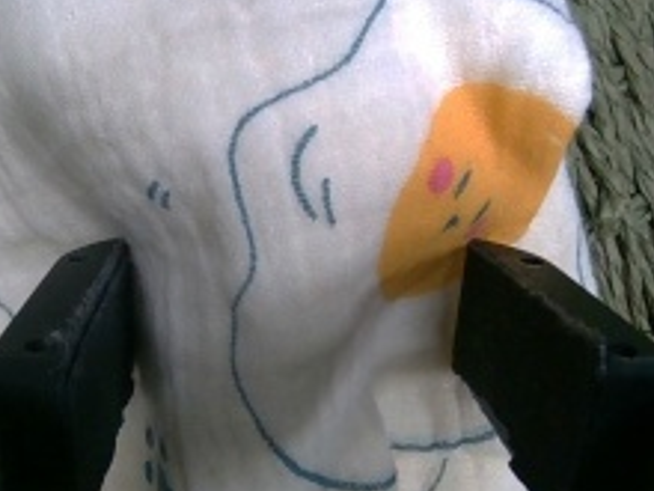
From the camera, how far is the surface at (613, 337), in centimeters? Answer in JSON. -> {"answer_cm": 7.4}
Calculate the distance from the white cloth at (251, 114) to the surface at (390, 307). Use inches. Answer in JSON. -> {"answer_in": 1.4}
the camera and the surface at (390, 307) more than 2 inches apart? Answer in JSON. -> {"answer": true}
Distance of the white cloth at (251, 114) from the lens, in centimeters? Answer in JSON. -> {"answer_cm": 8.5}
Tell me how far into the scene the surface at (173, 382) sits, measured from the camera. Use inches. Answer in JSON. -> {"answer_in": 3.7}
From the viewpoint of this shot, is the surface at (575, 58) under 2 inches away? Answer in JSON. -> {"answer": false}
